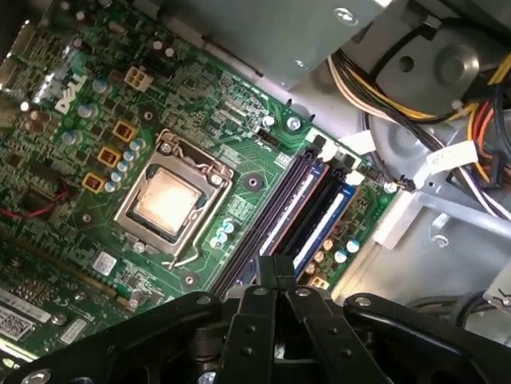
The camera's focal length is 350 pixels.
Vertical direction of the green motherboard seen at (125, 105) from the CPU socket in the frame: up
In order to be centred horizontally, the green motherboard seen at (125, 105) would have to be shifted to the right.
